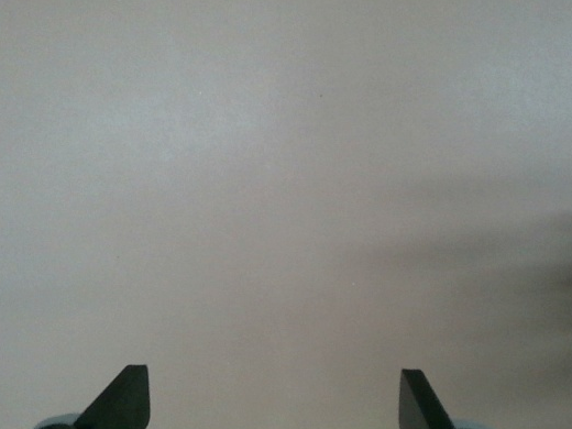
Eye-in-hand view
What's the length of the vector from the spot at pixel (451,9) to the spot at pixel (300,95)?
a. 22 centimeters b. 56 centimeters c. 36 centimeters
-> a
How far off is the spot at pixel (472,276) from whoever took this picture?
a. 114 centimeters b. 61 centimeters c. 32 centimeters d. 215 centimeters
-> b
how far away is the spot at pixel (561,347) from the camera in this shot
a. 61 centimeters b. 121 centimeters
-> a
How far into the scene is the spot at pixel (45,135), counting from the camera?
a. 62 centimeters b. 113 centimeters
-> a
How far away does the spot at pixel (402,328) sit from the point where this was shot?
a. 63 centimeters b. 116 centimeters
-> a
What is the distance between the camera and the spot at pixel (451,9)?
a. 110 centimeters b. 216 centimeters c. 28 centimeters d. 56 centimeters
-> d
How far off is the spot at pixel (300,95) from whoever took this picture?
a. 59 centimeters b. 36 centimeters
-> a
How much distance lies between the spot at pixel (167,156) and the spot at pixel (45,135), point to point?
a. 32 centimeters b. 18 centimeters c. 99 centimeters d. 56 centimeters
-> b
